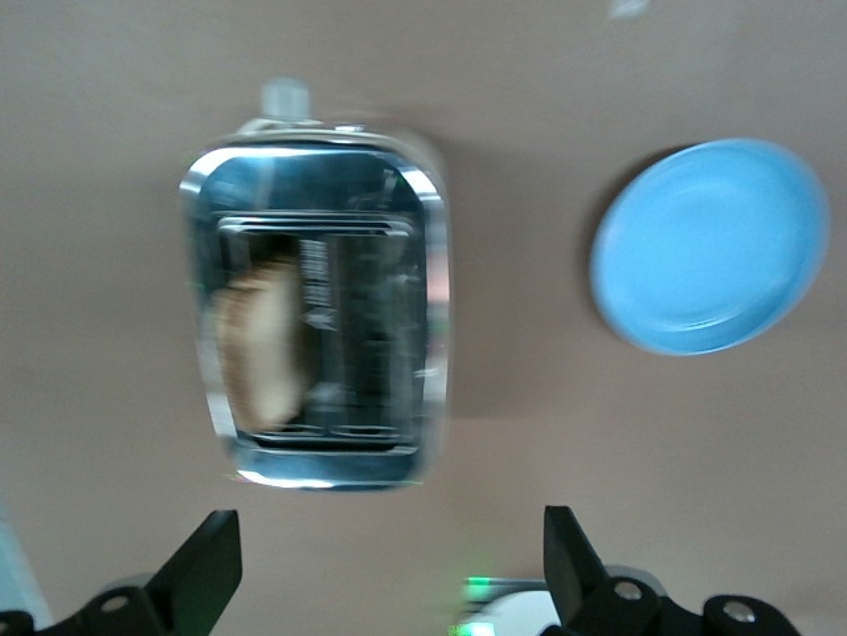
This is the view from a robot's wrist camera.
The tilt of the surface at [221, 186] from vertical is 87 degrees.
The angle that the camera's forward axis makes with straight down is 22 degrees.
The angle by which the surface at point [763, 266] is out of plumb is 84 degrees.
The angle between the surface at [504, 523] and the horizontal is 0 degrees.
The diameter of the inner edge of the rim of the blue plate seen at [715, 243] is 0.189 metres.
